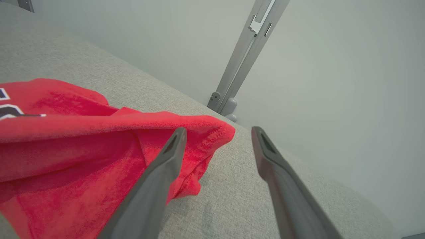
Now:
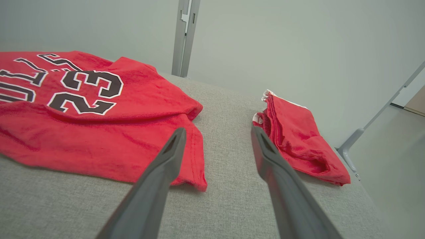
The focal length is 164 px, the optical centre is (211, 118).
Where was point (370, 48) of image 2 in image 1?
out of view
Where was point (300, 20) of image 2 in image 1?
out of view
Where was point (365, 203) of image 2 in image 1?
out of view
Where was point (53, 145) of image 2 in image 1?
out of view
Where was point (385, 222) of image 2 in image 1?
out of view
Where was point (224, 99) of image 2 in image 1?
hidden
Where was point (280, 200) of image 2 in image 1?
on the gripper
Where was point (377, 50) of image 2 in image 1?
out of view
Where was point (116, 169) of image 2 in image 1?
out of view
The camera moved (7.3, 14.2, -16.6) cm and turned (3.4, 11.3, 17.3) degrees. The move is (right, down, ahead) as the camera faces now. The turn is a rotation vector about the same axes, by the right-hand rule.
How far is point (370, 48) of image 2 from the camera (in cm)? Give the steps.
Same point in image 1: out of view, so can't triangulate
Depth by eye ≈ 58.1 cm
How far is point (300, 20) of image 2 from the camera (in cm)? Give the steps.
Same point in image 1: out of view, so can't triangulate
Depth by eye ≈ 55.0 cm
